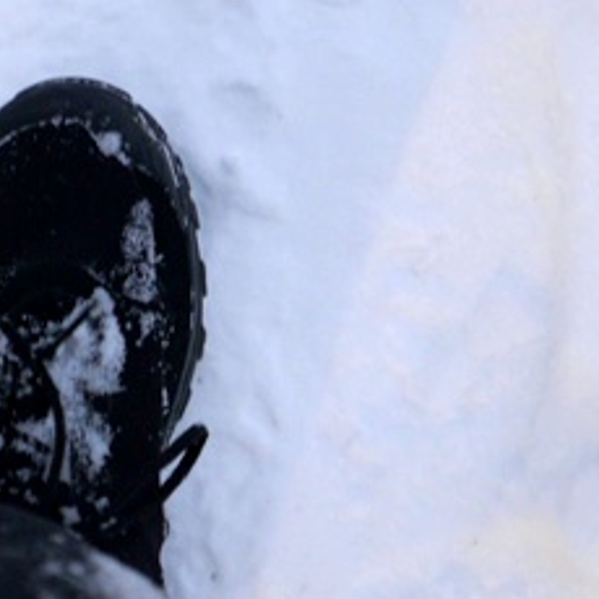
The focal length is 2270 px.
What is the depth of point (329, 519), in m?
0.933
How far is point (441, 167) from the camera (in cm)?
92.5
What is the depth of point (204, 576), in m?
0.938
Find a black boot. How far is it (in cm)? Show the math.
Position in the image: (69, 319)
Endpoints: (63, 79), (69, 527)
Size in pixels = sqrt((69 - 63)**2 + (527 - 79)**2) = 448 px
Real size ~ 18.5 cm
Distance from the camera = focal length * real size / size in pixels = 2270 * 18.5 / 448 = 93.7 cm
